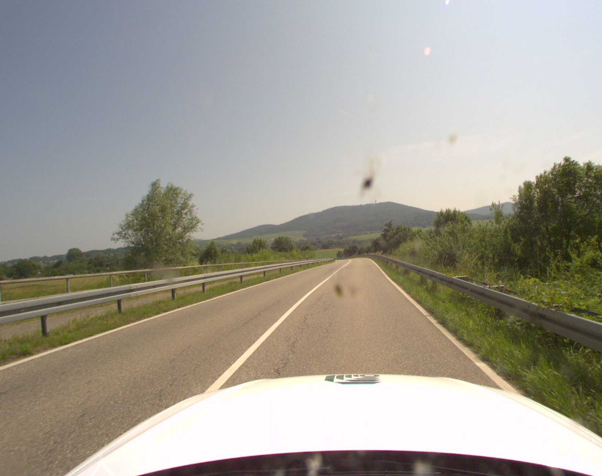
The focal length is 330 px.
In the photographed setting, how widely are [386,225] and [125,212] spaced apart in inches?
1648

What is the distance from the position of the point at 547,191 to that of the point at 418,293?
20.5ft

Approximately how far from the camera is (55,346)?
5.88 meters

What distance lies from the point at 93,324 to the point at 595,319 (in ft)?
28.2

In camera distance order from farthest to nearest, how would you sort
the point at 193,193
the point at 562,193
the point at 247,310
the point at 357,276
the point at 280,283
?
1. the point at 193,193
2. the point at 357,276
3. the point at 280,283
4. the point at 562,193
5. the point at 247,310

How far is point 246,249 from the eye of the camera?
155ft

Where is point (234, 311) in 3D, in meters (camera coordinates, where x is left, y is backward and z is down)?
(1.57, -8.41, 1.77)

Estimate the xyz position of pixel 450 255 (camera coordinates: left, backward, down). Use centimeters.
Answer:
(-740, -1554, 85)

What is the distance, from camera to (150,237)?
2645cm

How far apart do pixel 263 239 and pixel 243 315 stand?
131ft

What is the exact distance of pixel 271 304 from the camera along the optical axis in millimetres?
9211

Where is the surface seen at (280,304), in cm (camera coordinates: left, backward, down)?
(48, -902, 177)

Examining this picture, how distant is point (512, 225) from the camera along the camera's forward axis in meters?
12.1

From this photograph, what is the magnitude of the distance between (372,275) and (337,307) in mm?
10137

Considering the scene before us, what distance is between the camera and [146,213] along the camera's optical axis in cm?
2593

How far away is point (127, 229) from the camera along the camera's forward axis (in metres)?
27.9

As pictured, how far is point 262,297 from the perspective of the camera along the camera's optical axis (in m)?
10.6

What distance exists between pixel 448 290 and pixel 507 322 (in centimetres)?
427

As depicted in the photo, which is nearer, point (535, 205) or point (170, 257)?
point (535, 205)

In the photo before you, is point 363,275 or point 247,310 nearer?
point 247,310

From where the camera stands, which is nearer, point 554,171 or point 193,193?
point 554,171

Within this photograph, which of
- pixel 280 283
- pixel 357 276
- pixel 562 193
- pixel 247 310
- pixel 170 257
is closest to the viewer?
pixel 247 310

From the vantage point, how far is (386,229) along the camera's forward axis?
2299 inches
